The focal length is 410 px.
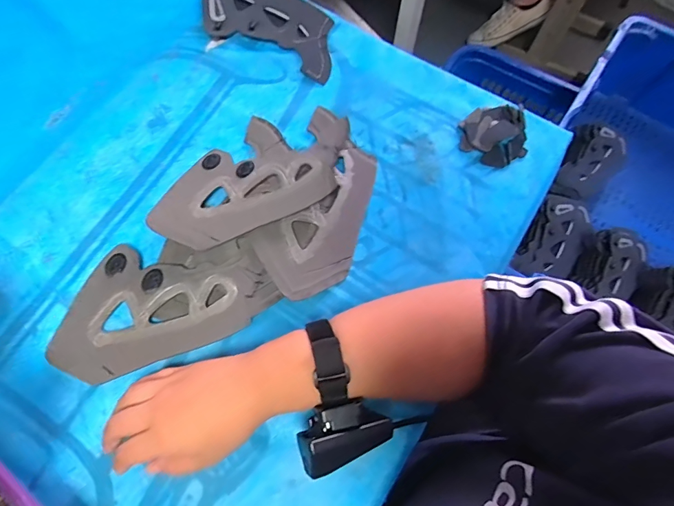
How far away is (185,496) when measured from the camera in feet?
1.092

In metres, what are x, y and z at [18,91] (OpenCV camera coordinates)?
(-0.381, -0.193, 0.485)

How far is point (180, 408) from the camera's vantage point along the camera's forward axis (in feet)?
0.993

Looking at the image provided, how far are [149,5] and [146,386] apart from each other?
0.495 metres

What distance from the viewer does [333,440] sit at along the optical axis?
0.967ft

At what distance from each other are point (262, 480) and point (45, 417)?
199 millimetres

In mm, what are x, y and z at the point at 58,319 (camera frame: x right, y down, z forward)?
(-265, 63, 385)

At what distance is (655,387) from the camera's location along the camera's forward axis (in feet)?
0.768

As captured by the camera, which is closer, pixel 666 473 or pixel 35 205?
pixel 666 473

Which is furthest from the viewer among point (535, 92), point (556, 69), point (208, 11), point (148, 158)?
point (556, 69)

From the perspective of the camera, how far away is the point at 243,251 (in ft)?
1.306

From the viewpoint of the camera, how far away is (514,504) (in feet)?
0.893

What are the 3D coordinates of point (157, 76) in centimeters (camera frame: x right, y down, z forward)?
(-21.7, -21.3, 49.0)

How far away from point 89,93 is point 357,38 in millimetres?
336

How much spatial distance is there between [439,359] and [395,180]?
0.207m

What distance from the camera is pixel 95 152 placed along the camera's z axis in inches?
17.71

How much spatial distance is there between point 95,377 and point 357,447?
237 mm

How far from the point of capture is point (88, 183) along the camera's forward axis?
1.430ft

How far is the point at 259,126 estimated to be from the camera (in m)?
0.465

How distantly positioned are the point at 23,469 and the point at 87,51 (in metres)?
0.472

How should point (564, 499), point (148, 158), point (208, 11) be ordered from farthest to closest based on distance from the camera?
1. point (208, 11)
2. point (148, 158)
3. point (564, 499)

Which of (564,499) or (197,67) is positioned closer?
(564,499)

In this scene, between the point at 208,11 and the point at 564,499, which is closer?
the point at 564,499
